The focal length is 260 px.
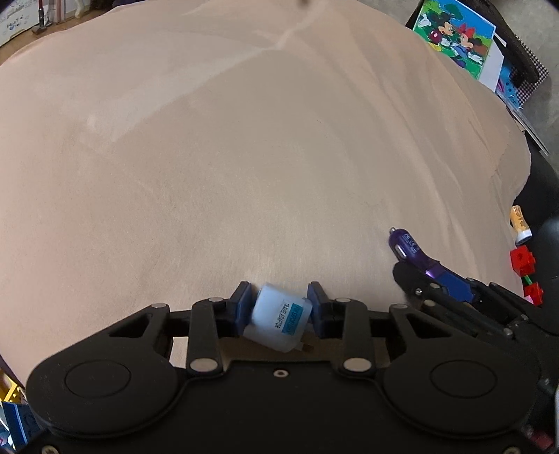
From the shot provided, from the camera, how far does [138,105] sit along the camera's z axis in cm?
21.7

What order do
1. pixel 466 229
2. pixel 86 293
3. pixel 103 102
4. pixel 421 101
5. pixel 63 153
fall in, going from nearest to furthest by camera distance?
pixel 86 293
pixel 63 153
pixel 103 102
pixel 466 229
pixel 421 101

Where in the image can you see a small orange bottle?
(521,227)

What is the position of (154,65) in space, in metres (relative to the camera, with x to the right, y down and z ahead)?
(-0.165, -0.213, 0.262)

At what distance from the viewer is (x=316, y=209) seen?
0.207 meters

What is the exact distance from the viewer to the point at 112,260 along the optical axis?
0.152 meters

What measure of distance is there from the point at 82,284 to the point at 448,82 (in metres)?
0.654

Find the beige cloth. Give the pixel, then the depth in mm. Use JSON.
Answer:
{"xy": [245, 157], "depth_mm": 213}

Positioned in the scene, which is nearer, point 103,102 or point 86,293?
point 86,293

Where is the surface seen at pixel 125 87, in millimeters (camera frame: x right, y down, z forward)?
(-181, -163, 229)

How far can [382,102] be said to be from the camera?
316mm

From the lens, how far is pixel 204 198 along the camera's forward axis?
7.41 inches

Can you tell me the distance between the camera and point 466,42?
48.1cm

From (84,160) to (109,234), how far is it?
0.082 meters

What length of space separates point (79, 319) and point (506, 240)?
0.602 meters

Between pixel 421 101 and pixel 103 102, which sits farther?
pixel 421 101

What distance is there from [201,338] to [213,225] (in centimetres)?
11.6

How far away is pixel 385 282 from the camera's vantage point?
0.640ft

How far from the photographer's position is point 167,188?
18.4cm

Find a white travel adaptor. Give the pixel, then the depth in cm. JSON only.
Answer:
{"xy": [278, 320], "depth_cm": 12.7}
